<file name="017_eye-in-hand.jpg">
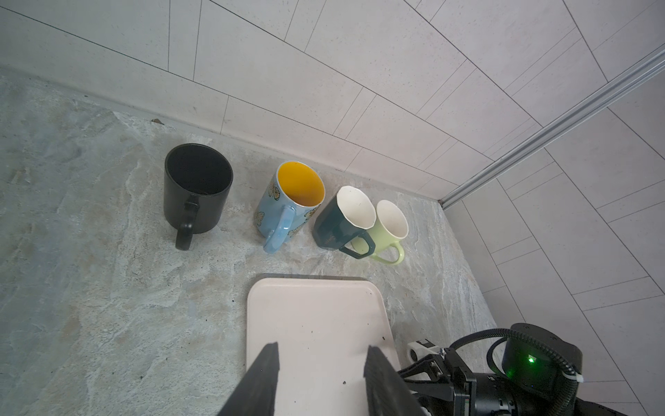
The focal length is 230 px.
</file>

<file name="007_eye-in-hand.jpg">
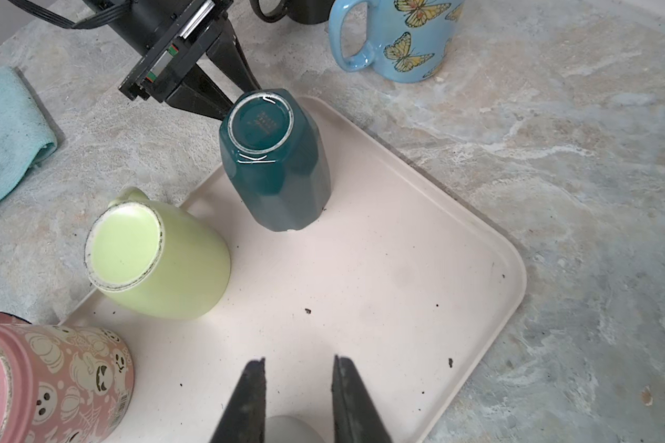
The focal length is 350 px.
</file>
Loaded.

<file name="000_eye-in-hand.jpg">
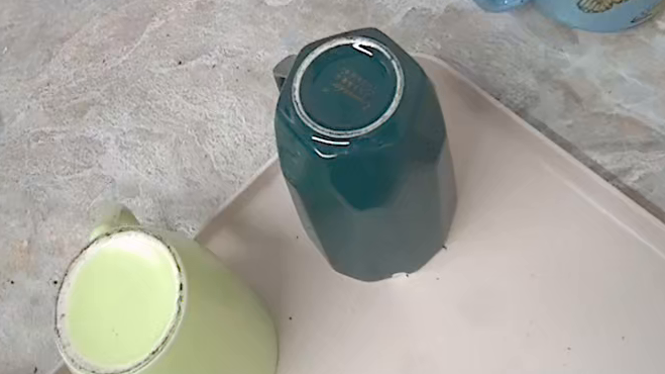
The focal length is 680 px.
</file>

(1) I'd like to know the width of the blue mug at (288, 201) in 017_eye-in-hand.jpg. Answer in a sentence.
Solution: The real-world width of the blue mug at (288, 201) in 017_eye-in-hand.jpg is close to 78 mm.
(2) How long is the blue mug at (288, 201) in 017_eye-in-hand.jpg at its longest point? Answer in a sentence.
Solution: The longest side of the blue mug at (288, 201) in 017_eye-in-hand.jpg is approximately 134 mm.
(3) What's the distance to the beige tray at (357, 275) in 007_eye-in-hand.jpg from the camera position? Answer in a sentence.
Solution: In camera coordinates, the beige tray at (357, 275) in 007_eye-in-hand.jpg has a depth of 305 mm.
